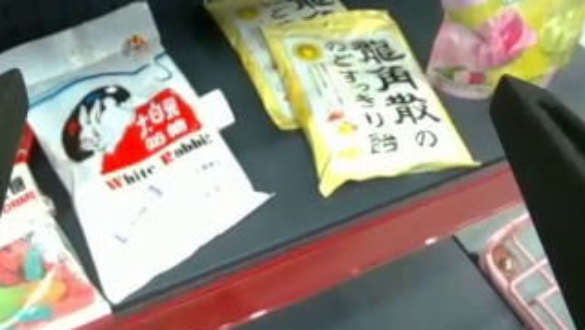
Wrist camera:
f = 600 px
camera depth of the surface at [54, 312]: 39.0 cm
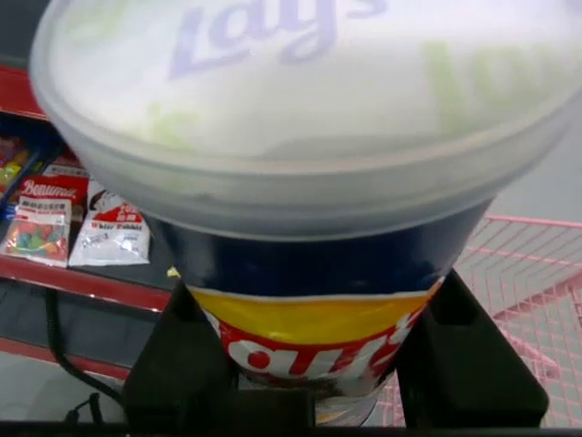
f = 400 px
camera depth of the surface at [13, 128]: 81.3 cm
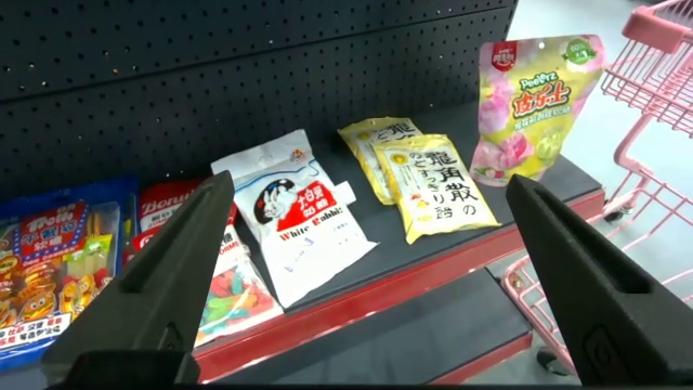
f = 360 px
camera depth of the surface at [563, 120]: 49.6 cm
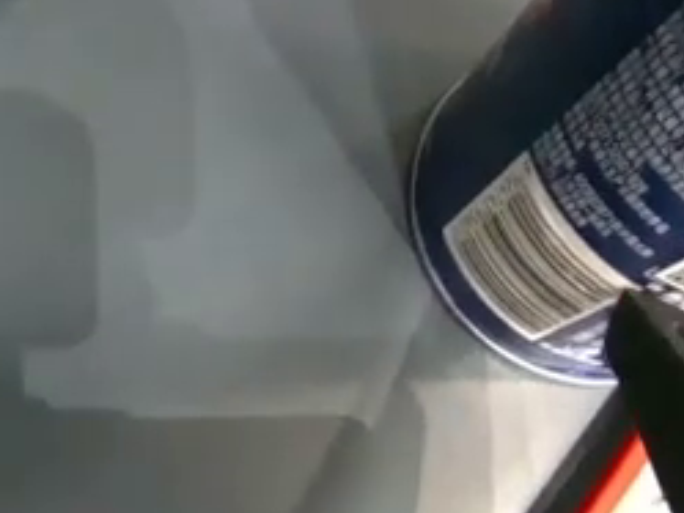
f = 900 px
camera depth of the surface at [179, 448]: 15.5 cm
